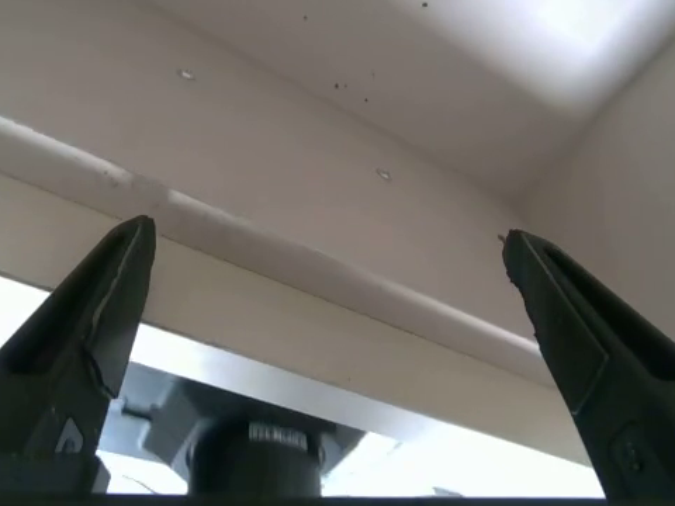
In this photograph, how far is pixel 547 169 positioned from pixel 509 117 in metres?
0.041

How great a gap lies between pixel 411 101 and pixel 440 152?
37 mm

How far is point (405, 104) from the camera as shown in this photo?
0.261 meters

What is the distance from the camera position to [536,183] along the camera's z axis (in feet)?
0.943

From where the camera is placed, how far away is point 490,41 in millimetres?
243

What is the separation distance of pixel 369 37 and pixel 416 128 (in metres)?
0.058

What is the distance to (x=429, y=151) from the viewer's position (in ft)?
0.910

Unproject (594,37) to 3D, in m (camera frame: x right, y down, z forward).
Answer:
(0.130, -0.110, 0.242)

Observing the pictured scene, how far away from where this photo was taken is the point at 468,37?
0.241 metres

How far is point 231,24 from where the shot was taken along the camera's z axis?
230mm

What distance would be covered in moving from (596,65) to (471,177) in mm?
84

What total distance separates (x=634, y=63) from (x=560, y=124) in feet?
0.139

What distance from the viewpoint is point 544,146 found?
0.908 feet

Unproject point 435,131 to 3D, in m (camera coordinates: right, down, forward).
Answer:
(0.056, -0.071, 0.271)

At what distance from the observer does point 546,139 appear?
275 millimetres

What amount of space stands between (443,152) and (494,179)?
37 millimetres

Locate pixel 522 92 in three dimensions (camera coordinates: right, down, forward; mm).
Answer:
(101, -88, 259)

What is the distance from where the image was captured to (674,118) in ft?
0.717
